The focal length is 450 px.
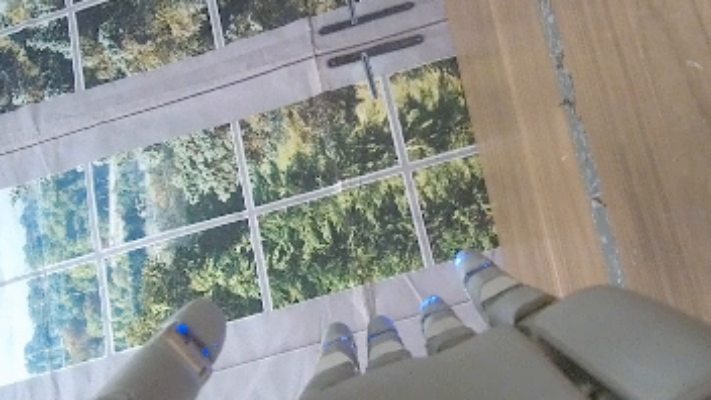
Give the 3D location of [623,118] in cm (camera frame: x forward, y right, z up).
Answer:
(22.7, 13.4, 3.7)

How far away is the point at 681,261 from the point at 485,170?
33.4cm

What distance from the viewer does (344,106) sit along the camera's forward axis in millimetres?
585

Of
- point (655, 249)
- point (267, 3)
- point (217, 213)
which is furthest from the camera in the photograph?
point (267, 3)

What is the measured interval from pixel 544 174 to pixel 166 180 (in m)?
0.452

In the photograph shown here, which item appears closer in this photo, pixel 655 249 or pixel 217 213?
pixel 655 249

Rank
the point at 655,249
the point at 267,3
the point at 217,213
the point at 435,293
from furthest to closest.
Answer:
the point at 267,3, the point at 217,213, the point at 435,293, the point at 655,249

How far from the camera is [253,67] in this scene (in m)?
0.613

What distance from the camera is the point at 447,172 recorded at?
1.802ft

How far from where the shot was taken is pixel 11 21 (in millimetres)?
682

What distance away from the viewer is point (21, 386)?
1.749ft

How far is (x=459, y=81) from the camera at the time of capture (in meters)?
0.575

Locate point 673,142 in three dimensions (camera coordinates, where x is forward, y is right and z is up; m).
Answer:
(0.190, 0.134, 0.022)

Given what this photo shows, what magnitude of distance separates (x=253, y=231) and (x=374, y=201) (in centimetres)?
15.2

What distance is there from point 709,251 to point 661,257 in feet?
0.111

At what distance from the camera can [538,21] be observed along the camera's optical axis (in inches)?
12.35

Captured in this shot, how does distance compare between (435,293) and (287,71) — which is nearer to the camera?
(435,293)

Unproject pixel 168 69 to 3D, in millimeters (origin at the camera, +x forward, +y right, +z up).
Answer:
(630, -245, 154)

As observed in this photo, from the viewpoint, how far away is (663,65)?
0.627 ft

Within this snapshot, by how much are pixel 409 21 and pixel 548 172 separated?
13.12 inches

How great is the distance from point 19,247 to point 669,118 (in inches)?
27.02

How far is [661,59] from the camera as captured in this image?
192mm

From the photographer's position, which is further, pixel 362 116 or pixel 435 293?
pixel 362 116
